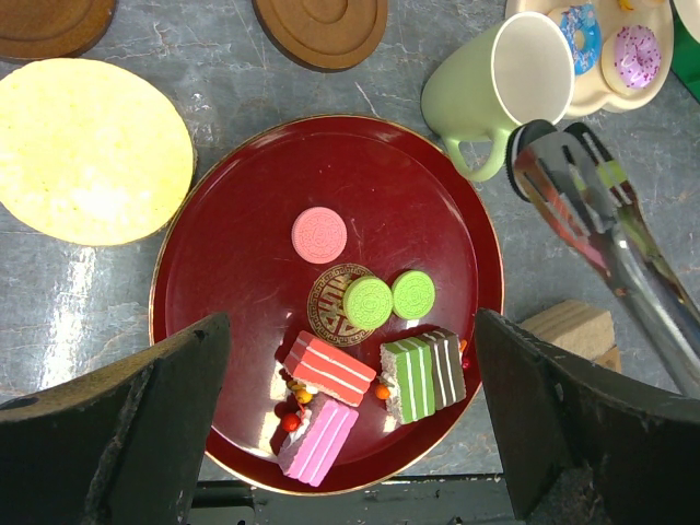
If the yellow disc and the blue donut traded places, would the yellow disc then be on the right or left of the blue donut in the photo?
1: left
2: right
2
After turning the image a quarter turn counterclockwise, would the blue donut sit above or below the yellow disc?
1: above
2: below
1
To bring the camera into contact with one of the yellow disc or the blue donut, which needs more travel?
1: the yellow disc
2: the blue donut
2
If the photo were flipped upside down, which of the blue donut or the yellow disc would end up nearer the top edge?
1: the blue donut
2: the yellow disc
2
